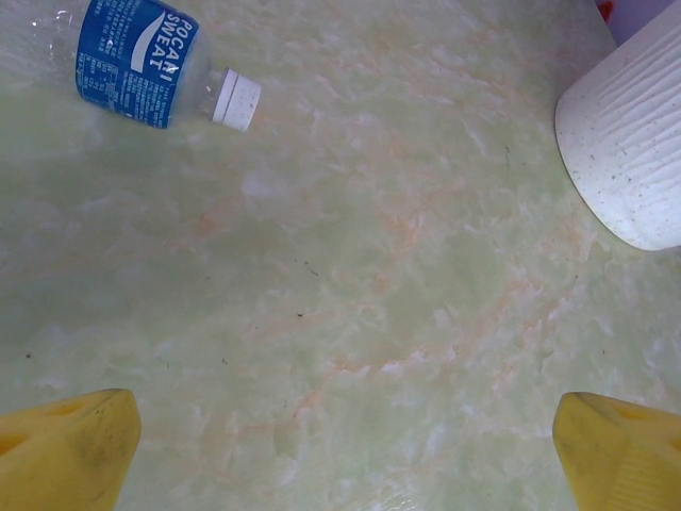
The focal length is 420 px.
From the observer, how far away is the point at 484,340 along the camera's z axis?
320 mm

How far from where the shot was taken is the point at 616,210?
427 millimetres

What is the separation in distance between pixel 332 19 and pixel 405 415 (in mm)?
324

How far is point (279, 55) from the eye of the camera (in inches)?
12.57

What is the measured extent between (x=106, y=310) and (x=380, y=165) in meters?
0.21

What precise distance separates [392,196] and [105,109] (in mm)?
200

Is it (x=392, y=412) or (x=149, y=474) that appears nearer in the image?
(x=149, y=474)

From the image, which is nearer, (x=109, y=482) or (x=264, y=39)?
(x=109, y=482)

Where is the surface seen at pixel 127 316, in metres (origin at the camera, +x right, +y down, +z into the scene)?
(-0.111, 0.032, 0.217)

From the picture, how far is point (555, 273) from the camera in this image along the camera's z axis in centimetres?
38.5

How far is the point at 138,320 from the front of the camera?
0.22 m

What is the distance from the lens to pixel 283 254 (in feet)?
0.88

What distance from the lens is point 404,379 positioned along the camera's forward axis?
278 mm

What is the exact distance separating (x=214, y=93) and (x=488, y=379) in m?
0.27

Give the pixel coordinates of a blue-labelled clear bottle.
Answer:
(136,48)

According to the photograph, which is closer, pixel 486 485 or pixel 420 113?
pixel 486 485

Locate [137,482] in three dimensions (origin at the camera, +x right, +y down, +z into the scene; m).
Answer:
(-0.096, 0.108, 0.196)

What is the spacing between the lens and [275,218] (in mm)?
273
